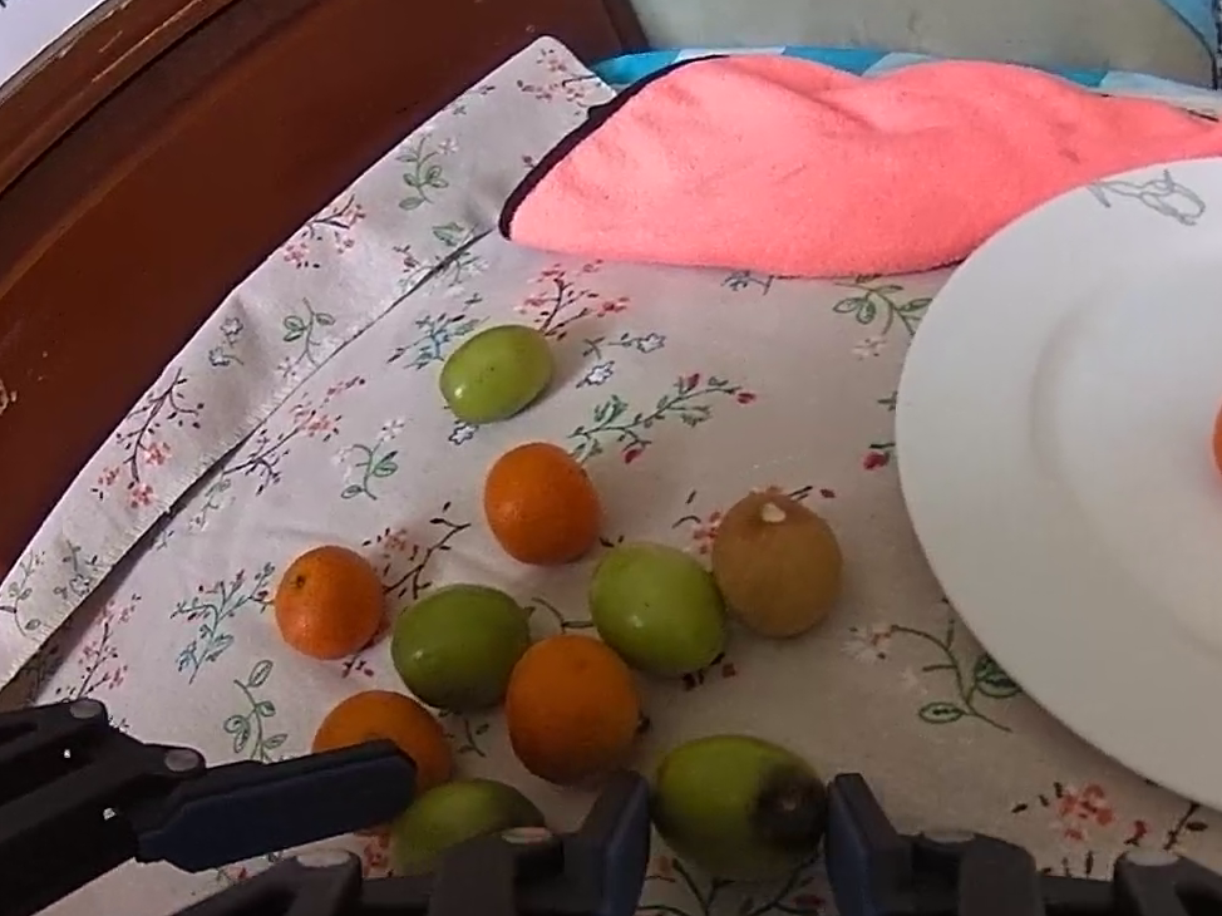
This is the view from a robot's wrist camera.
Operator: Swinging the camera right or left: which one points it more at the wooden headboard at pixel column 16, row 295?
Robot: left
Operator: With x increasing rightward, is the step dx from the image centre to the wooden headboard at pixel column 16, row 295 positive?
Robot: no
